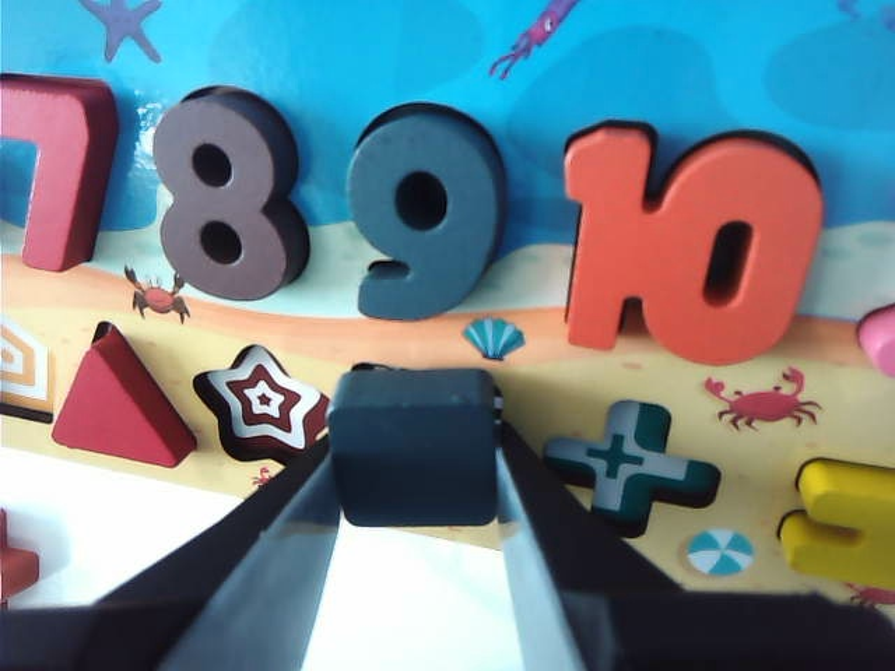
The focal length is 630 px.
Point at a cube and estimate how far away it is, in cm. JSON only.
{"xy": [416, 445], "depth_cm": 11.3}
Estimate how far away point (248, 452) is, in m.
0.18
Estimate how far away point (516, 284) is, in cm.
13.5
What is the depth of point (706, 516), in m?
0.15
